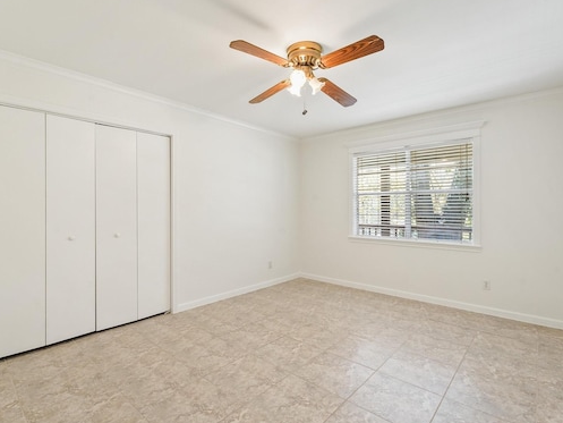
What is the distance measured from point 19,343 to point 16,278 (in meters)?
0.54

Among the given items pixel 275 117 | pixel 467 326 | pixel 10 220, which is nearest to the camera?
pixel 10 220

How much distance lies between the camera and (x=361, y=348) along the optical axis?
8.53ft

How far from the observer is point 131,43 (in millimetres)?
2208

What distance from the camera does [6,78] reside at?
2.39 m

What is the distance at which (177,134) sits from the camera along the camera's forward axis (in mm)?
3495

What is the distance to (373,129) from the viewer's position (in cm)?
433

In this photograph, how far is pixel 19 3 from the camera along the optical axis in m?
1.79

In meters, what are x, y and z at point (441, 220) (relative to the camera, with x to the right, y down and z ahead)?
(2.06, 0.11, 3.82)

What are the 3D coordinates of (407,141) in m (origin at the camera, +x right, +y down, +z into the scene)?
(1.70, -0.95, 4.01)

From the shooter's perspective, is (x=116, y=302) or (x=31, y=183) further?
(x=116, y=302)

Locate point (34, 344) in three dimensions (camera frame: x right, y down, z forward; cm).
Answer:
(-209, 112, 256)

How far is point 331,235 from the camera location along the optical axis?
4.82 m

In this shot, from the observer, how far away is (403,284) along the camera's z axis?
403 centimetres

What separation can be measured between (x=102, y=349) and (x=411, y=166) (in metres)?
4.06

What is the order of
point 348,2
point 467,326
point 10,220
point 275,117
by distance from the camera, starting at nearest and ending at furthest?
point 348,2 < point 10,220 < point 467,326 < point 275,117

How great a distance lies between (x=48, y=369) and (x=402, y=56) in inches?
143

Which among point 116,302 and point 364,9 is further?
point 116,302

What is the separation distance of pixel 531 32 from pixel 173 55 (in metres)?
2.60

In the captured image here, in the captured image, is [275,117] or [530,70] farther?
[275,117]

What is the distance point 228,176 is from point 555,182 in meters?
3.68

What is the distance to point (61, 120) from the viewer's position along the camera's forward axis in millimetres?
2693

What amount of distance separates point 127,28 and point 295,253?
3896 millimetres
